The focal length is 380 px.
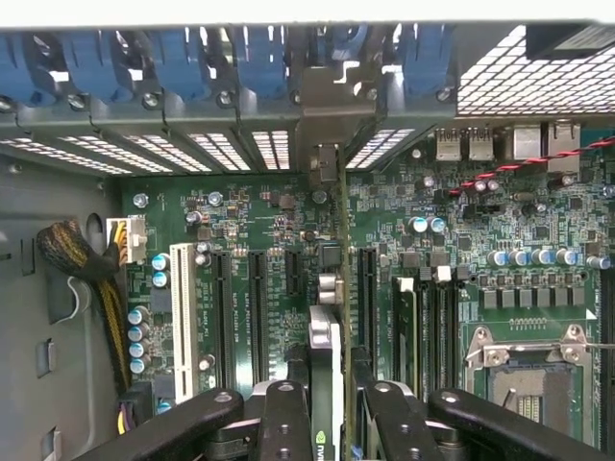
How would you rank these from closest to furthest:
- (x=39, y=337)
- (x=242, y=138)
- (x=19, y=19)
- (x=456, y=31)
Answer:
(x=19, y=19)
(x=456, y=31)
(x=242, y=138)
(x=39, y=337)

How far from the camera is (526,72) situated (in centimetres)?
12.8

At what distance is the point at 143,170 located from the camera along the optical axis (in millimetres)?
189

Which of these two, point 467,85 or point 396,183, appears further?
point 396,183

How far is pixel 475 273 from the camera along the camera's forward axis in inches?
8.57

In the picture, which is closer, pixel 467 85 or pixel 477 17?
pixel 477 17

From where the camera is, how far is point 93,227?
0.647ft

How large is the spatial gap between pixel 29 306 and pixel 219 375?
10.3 centimetres

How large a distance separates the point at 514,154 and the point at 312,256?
4.62 inches

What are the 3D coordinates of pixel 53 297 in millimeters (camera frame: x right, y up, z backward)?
(-108, -26, -160)

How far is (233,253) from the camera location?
213 mm

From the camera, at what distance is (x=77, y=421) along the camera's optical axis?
0.574 ft

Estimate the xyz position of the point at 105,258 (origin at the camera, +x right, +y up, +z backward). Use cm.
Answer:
(-8.5, -1.0, -15.9)

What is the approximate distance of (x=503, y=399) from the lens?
218mm

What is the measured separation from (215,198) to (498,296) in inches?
6.70

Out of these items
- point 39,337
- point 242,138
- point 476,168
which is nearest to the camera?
point 242,138

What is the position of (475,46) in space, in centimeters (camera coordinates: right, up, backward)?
(4.7, 5.3, -10.5)

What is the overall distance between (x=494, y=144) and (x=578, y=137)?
0.039 meters

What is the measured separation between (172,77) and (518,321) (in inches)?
8.66

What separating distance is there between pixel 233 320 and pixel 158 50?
0.512 feet

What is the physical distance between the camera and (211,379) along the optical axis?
21.4cm

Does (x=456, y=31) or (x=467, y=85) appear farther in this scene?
(x=467, y=85)

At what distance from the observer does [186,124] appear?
108 mm
